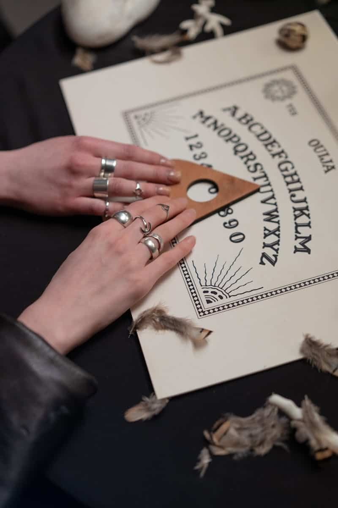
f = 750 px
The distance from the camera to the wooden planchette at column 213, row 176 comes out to 77 cm.
